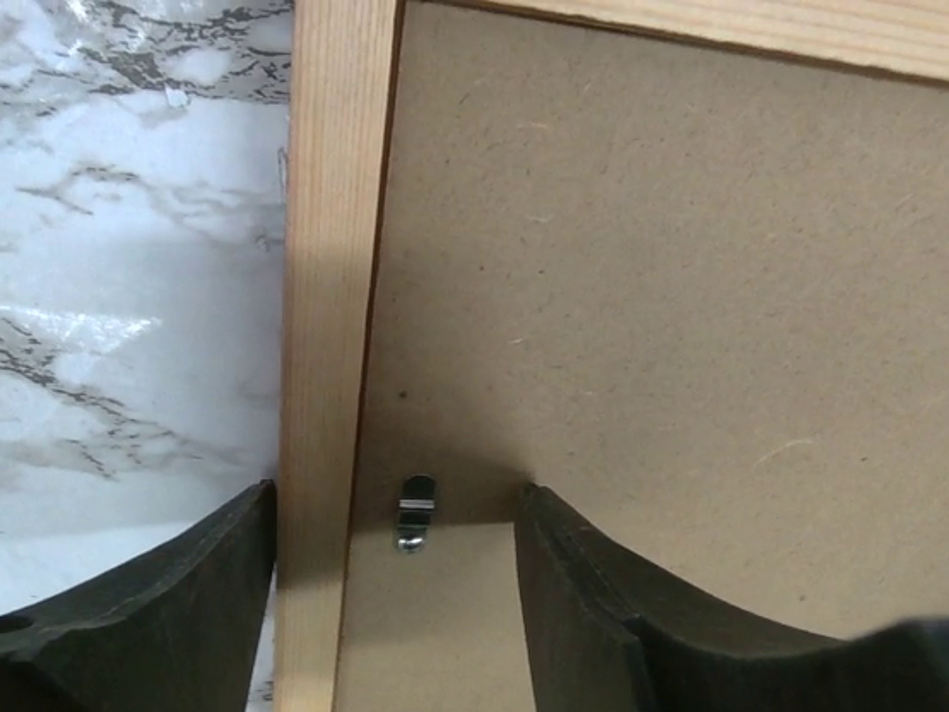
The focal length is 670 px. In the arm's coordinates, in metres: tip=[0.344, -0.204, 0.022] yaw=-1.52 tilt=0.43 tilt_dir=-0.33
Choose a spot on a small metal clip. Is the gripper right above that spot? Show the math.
Small metal clip: pixel (416, 500)
Where the gripper would land: (400, 499)
Offset right in the picture ≈ 0.004 m
Offset up in the picture ≈ -0.001 m
Picture right, in the arm's axes = (cos(yaw), sin(yaw)) = (cos(-1.52), sin(-1.52)) = (0.051, -0.999)
Picture up, in the arm's axes = (-sin(yaw), cos(yaw)) = (0.999, 0.051)
Move = offset right * picture right + offset up * picture up = 0.004 * (0.051, -0.999) + (-0.001) * (0.999, 0.051) = (-0.001, -0.004) m
New position = tip + move = (0.344, -0.204) + (-0.001, -0.004) = (0.343, -0.208) m
Distance to move = sqrt((-0.001)^2 + (-0.004)^2) = 0.004 m
Lined up (within 0.02 m)? 0.004 < 0.02, so yes
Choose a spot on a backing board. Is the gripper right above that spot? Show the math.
Backing board: pixel (674, 298)
Where the gripper would land: (400, 499)
Offset right in the picture ≈ 0.057 m
Offset up in the picture ≈ 0.043 m
Picture right, in the arm's axes = (cos(yaw), sin(yaw)) = (cos(-1.52), sin(-1.52)) = (0.051, -0.999)
Picture up, in the arm's axes = (-sin(yaw), cos(yaw)) = (0.999, 0.051)
Move = offset right * picture right + offset up * picture up = 0.057 * (0.051, -0.999) + 0.043 * (0.999, 0.051) = (0.046, -0.055) m
New position = tip + move = (0.344, -0.204) + (0.046, -0.055) = (0.390, -0.259) m
Distance to move = sqrt(0.046^2 + (-0.055)^2) = 0.072 m
Lined up (within 0.02 m)? 0.072 >= 0.02, so no
